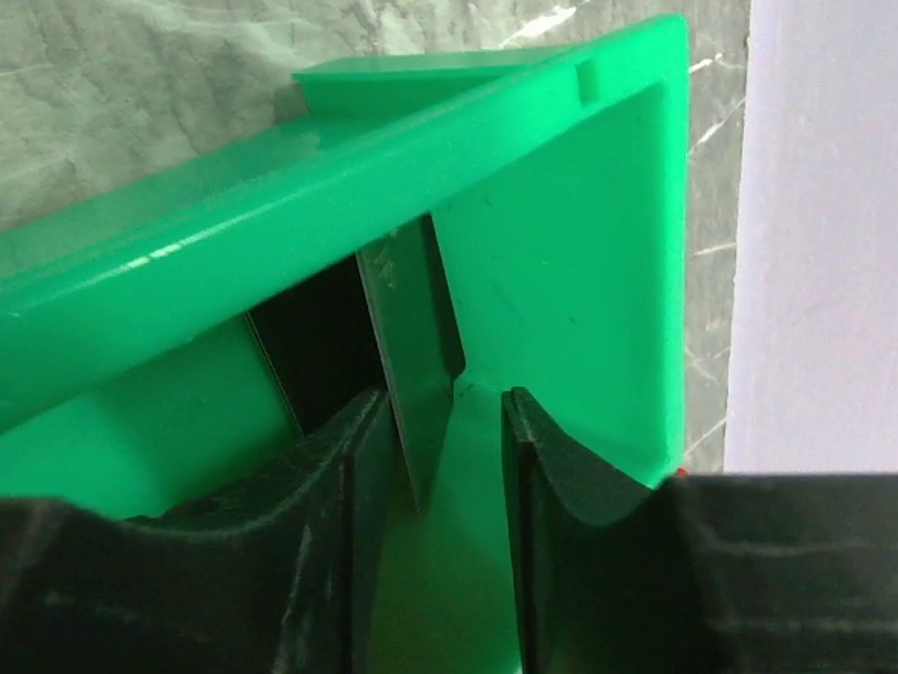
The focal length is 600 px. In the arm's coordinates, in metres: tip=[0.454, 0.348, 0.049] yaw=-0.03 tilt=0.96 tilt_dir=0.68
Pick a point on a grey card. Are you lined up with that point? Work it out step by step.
Grey card: pixel (414, 340)
Where the gripper would land, going straight down: (382, 358)
Gap right in the picture ≈ 0.014 m
Gap up in the picture ≈ 0.001 m
Picture right, in the arm's axes = (cos(yaw), sin(yaw)) = (cos(-0.03), sin(-0.03)) = (1.000, -0.030)
Picture up, in the arm's axes = (-sin(yaw), cos(yaw)) = (0.030, 1.000)
Move = gap right × picture right + gap up × picture up = 0.014 × (1.000, -0.030) + 0.001 × (0.030, 1.000) = (0.014, 0.001) m
Goal = tip + move = (0.454, 0.348) + (0.014, 0.001) = (0.468, 0.349) m
Distance to move = √(0.014² + 0.001²) = 0.014 m
Lined up (within 0.02 m)? 0.014 < 0.02, so yes
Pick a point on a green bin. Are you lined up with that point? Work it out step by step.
Green bin: pixel (582, 266)
Where the gripper would land, going straight down: (382, 358)
Gap right in the picture ≈ 0.024 m
Gap up in the picture ≈ 0.030 m
Picture right, in the arm's axes = (cos(yaw), sin(yaw)) = (cos(-0.03), sin(-0.03)) = (1.000, -0.030)
Picture up, in the arm's axes = (-sin(yaw), cos(yaw)) = (0.030, 1.000)
Move = gap right × picture right + gap up × picture up = 0.024 × (1.000, -0.030) + 0.030 × (0.030, 1.000) = (0.025, 0.029) m
Goal = tip + move = (0.454, 0.348) + (0.025, 0.029) = (0.479, 0.377) m
Distance to move = √(0.025² + 0.029²) = 0.038 m
Lined up (within 0.02 m)? 0.038 ≥ 0.02, so no
